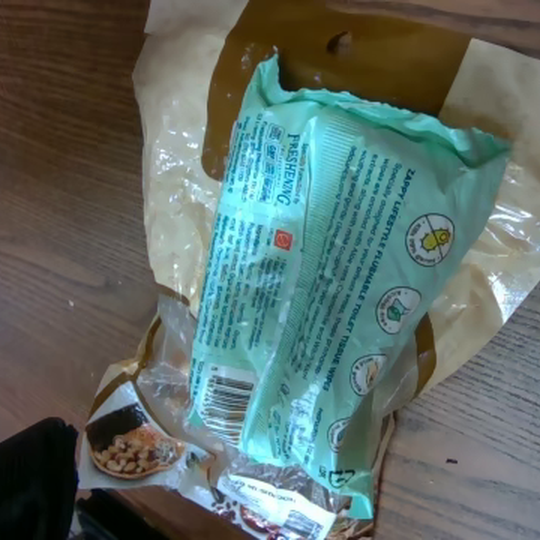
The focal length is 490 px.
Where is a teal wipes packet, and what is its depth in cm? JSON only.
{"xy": [359, 189], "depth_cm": 12.0}
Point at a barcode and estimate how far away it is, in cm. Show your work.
Position in the image: (228, 390)
Endpoints: (203, 403), (245, 414)
Apparent size = sqrt((245 - 203)^2 + (414 - 403)^2) = 43 px
Real size ≈ 1.4 cm
Distance = focal length * real size / apparent size = 490 * 1.4 / 43 = 16.0 cm
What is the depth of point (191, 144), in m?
0.160
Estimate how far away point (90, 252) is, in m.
0.260
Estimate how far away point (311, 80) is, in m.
0.134
